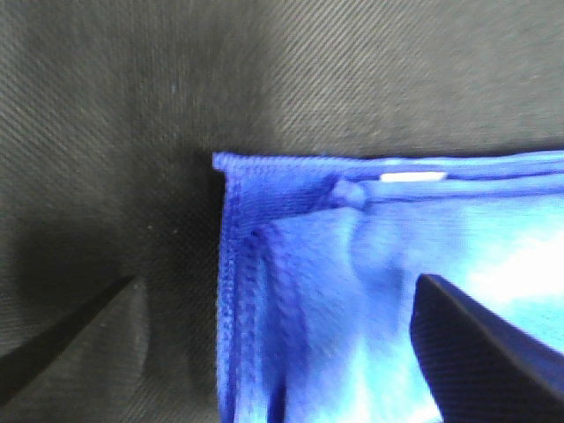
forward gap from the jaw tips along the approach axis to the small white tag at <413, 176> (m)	0.040
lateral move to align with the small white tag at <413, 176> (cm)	right: 4.6
